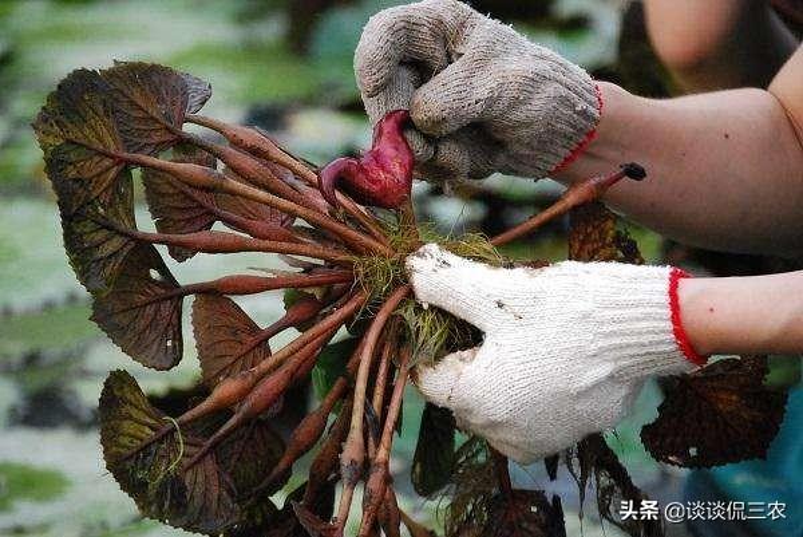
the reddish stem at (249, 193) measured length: 7.0 inches
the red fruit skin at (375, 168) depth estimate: 45.5 inches
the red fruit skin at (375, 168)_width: 1.4 inches
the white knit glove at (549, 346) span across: 4.1 inches
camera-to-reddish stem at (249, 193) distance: 45.4 inches
